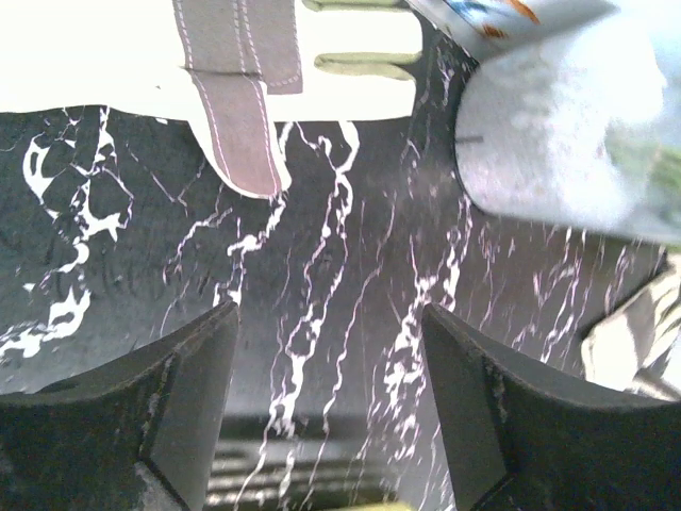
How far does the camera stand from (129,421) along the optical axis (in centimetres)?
7.0

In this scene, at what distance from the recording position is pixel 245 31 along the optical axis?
23.5cm

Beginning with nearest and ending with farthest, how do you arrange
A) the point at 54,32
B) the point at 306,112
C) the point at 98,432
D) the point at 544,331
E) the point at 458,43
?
the point at 98,432
the point at 54,32
the point at 306,112
the point at 458,43
the point at 544,331

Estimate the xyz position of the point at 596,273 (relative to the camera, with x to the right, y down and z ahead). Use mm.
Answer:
(324, 17, 508)

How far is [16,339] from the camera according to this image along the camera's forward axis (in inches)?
8.24

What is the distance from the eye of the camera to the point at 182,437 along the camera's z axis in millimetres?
93

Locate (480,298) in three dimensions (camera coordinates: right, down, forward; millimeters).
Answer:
(141, 37, 397)

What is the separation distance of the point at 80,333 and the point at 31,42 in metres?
0.143

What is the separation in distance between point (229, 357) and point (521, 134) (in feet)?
0.836

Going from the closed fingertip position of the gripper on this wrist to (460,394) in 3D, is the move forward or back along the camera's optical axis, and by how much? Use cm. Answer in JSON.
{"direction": "back", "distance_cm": 4.6}

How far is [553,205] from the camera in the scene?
11.92 inches

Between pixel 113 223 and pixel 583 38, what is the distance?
31.7 cm

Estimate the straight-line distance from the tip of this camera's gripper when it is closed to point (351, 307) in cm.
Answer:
17.0

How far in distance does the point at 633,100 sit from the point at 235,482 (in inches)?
15.29

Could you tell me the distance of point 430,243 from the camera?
350 millimetres

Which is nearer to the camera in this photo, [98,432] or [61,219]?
[98,432]

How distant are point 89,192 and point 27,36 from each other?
7.2cm

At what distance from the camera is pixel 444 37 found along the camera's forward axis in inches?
12.63

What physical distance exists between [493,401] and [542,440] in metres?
0.019

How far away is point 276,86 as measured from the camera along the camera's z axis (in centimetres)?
25.1

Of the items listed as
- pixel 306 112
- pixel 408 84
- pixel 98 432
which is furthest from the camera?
pixel 408 84

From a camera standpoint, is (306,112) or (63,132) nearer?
(63,132)

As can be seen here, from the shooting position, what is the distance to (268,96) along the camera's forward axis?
0.819 feet

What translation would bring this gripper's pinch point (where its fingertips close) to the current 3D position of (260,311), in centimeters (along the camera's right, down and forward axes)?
(-4.7, 1.6, 12.9)

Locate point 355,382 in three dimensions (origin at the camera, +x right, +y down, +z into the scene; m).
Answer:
(0.019, 0.098, 0.333)

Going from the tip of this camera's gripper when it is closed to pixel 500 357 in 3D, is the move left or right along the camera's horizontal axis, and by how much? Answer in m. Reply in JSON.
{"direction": "right", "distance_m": 0.038}

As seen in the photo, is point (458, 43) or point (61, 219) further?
point (458, 43)
